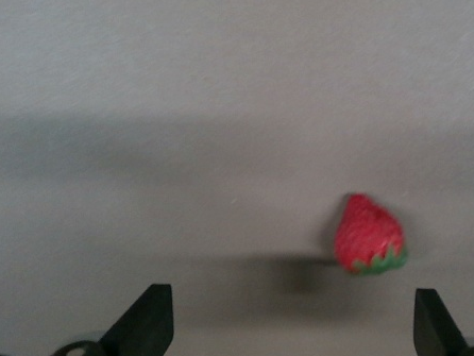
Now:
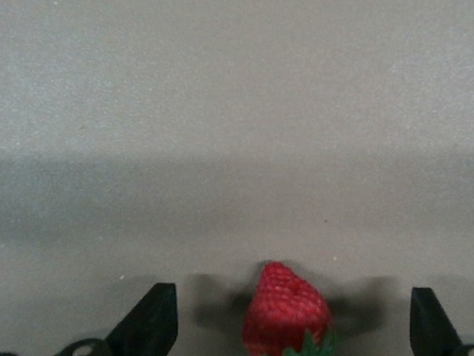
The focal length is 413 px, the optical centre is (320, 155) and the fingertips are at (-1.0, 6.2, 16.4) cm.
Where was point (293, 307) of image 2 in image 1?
[376, 227]
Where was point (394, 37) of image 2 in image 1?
[467, 10]
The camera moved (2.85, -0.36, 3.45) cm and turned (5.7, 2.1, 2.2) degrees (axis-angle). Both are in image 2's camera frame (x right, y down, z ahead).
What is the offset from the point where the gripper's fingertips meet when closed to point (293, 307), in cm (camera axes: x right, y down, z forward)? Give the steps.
Same point in image 1: (376, 227)
Lens distortion: small
With the camera's turn undone = (376, 227) rotated by (-5.7, -2.1, -2.2) degrees = (365, 268)
Disparity in x = 365 − 293 = 72 px
Pixels from centre = 365 − 320 = 45 px
Depth = (focal length × move right − pixels from centre × move ahead) / disparity = (413 × 2.85 − 45 × 3.45) / 72 = (1177.05 − 155.25) / 72 = 1021.8 / 72 = 14.2 cm
Right of the camera = (x − centre x) × depth / focal length = (293 − 320) × 14.2 / 413 = -0.9 cm
Down from the camera = (y − centre y) × depth / focal length = (307 − 155) × 14.2 / 413 = 5.2 cm
From the fingertips = (right, down, depth) − fingertips = (-0.9, 5.2, 14.2) − (-1.0, 6.2, 16.4) = (0.1, -1.0, -2.2) cm
Would the fingertips close on that exact spot? maybe
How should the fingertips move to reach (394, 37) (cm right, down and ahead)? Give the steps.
Same point in image 1: (467, 10)
Lens distortion: small
With the camera's turn undone = (467, 10) rotated by (-5.7, -2.1, -2.2) degrees = (441, 51)
Disparity in x = 441 − 394 = 47 px
Pixels from centre = 441 − 320 = 121 px
Depth = (focal length × move right − pixels from centre × move ahead) / disparity = (413 × 2.85 − 121 × 3.45) / 47 = (1177.05 − 417.45) / 47 = 759.6 / 47 = 16.2 cm
Right of the camera = (x − centre x) × depth / focal length = (394 − 320) × 16.2 / 413 = 2.9 cm
Down from the camera = (y − centre y) × depth / focal length = (37 − 155) × 16.2 / 413 = -4.6 cm
From the fingertips = (right, down, depth) − fingertips = (2.9, -4.6, 16.2) − (-1.0, 6.2, 16.4) = (3.9, -10.8, -0.2) cm
Would the fingertips close on that exact spot? no
